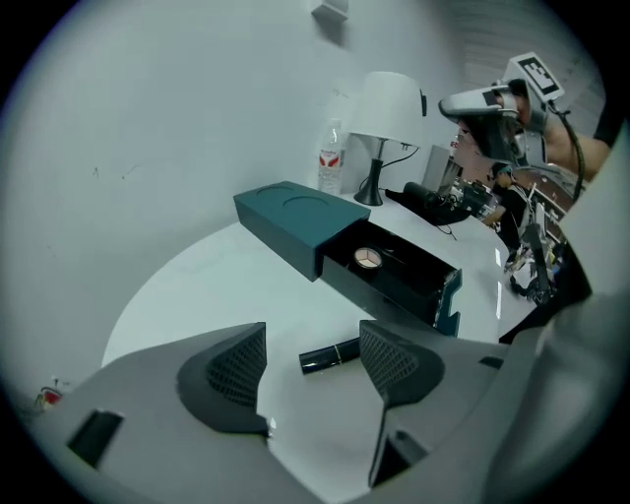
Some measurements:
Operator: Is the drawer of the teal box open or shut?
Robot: Pulled open
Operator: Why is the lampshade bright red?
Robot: The lampshade is actually white, not red.
Operator: The black lipstick near x=329, y=356 is less than 6.3 cm from camera, true?
Robot: No
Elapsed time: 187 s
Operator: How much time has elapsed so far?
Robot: 187 seconds
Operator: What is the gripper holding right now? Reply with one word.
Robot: Nothing
Operator: What distance is there between the black lipstick near x=329, y=356 and the round compact near x=369, y=258?
Robot: Approximately 15.5 cm
Operator: Report the depth value at the teal box near x=285, y=222.
Robot: Approximately 21.1 cm
